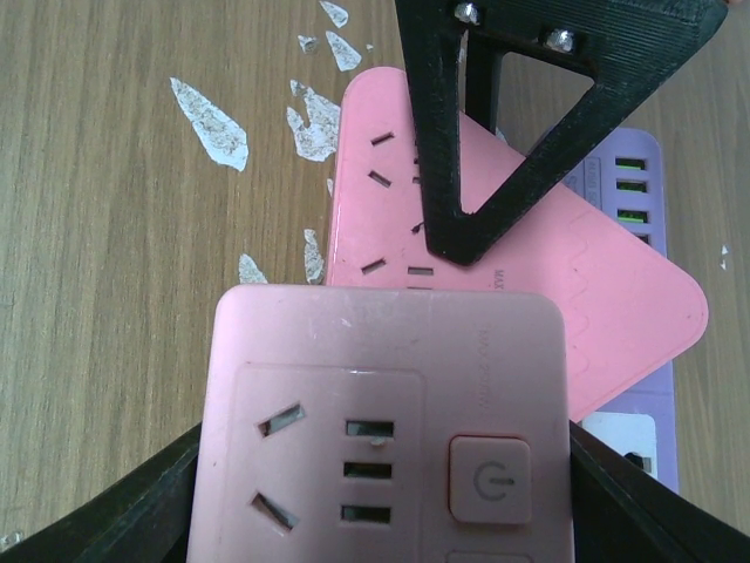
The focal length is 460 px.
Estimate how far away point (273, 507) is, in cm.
7.0
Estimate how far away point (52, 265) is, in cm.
13.2
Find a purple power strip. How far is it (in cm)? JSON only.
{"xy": [618, 178], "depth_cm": 18.2}
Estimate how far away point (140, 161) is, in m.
0.146
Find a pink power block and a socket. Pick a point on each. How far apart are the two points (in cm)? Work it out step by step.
Pink power block: pixel (634, 310), depth ≈ 13.9 cm
Socket: pixel (387, 425), depth ≈ 7.2 cm
Offset across the image ≈ 7.8 cm
Depth offset = 13.9 - 7.2 = 6.7 cm
Straight-line distance = √(offset across the image² + depth offset²) = √(7.8² + 6.7²) = 10.3 cm
